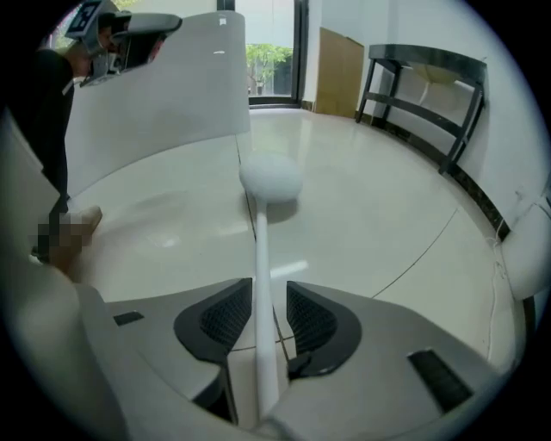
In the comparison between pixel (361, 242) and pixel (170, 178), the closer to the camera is pixel (361, 242).
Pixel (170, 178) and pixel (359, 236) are 20 inches apart.
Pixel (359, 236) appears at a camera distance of 8 inches.
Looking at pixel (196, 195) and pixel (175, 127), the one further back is pixel (175, 127).
